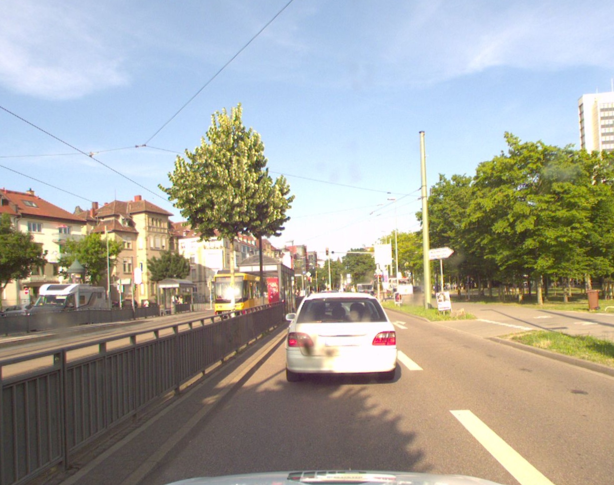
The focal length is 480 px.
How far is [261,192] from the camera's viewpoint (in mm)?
12809

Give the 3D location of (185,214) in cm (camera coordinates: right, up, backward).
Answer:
(-317, 70, -1290)

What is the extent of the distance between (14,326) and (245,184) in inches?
602

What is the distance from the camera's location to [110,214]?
3124 inches

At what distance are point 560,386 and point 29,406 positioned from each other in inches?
263

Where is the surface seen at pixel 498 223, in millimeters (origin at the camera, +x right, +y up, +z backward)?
(10952, 1047, -27569)

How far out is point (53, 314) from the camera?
24555 mm

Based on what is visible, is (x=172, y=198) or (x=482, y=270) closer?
(x=172, y=198)

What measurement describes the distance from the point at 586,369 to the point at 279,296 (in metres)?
14.6

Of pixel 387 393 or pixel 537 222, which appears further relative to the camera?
pixel 537 222

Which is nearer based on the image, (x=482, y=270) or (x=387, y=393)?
(x=387, y=393)

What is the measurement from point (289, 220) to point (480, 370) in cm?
719

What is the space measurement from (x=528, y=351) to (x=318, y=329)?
602cm

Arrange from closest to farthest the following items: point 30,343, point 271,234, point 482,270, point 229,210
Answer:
point 229,210, point 271,234, point 30,343, point 482,270

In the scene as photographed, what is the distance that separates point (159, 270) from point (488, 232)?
54.3 meters

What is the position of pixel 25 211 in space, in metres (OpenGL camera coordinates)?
(-36.88, 3.78, -65.31)

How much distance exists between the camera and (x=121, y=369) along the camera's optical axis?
4.89 metres

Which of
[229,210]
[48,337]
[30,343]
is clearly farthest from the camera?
[48,337]

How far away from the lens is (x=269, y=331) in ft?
51.7

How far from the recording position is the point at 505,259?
28.9 metres

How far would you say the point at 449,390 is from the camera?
6.80 m

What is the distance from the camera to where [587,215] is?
82.5 feet

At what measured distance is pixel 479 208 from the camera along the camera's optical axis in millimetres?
30585
